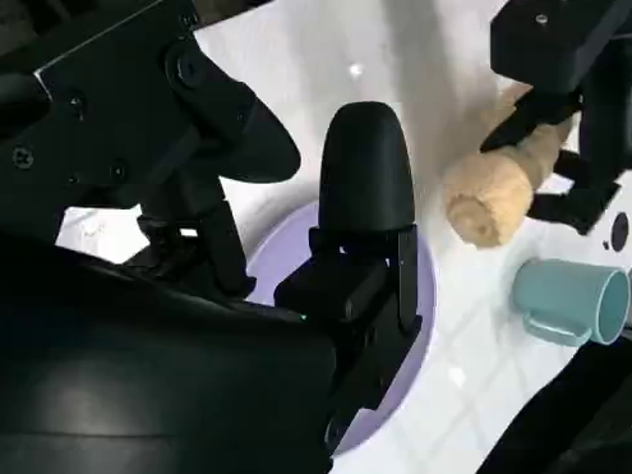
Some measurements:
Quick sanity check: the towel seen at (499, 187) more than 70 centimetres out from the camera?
No.
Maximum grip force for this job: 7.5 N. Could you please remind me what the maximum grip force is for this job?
The maximum grip force for this job is 7.5 N.
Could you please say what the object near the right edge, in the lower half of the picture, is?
A teal mug
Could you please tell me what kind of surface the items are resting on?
A shiny white surface
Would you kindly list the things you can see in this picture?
Black robot hands, a purple plate, a teal mug, a rolled tan cloth-like item
